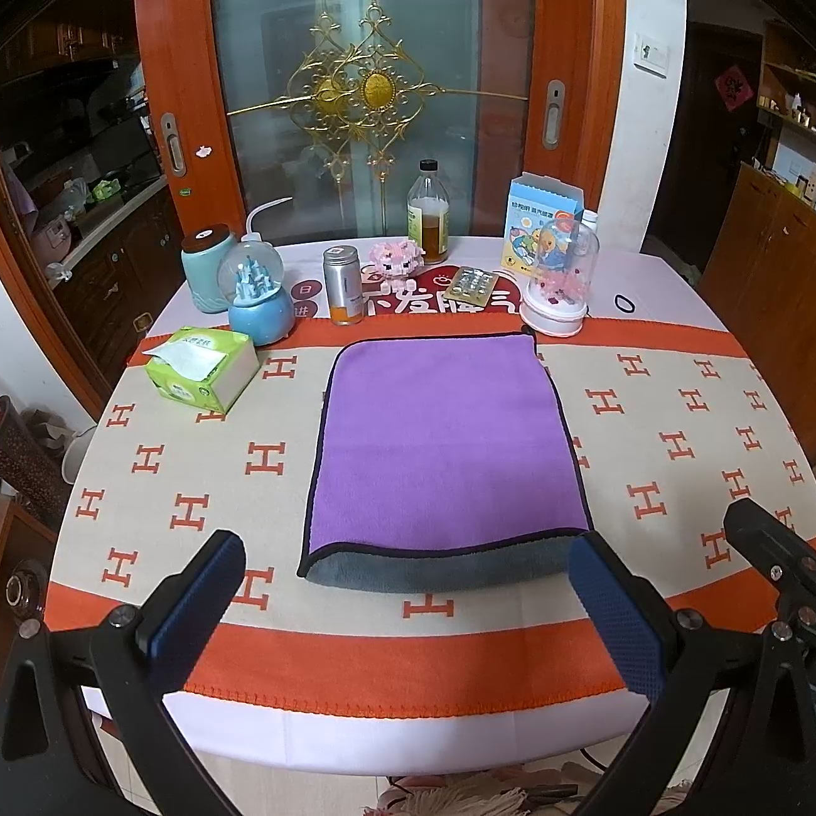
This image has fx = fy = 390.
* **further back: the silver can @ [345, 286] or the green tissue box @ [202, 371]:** silver can
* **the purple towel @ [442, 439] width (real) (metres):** 0.30
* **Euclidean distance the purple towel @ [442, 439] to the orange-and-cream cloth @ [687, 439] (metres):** 0.35
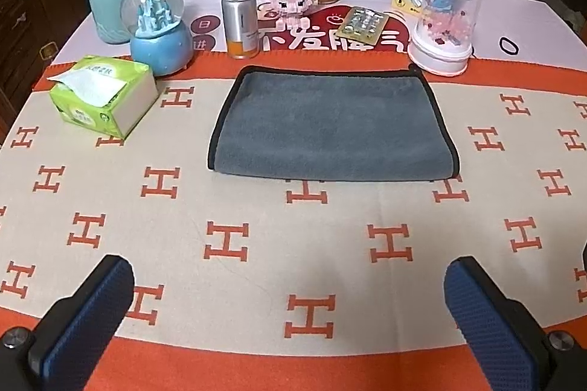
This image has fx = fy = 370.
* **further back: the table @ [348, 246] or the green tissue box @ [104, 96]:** green tissue box
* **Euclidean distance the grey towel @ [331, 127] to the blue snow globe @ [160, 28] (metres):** 0.29
